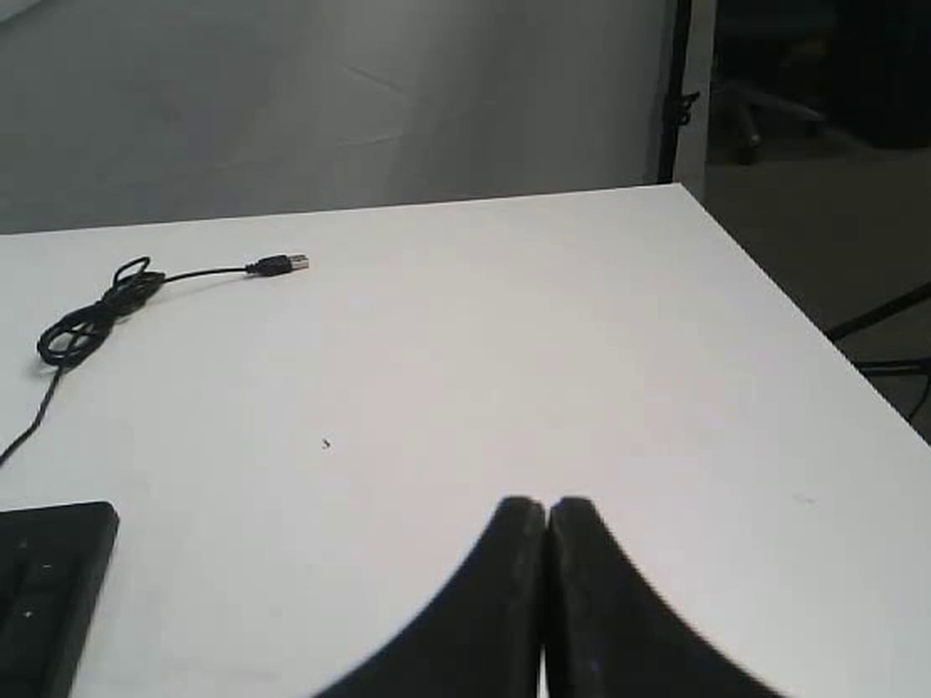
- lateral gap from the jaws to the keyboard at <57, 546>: 18.0 cm to the left.
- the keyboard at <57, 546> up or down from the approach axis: Down.
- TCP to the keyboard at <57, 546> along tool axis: 17.4 cm.
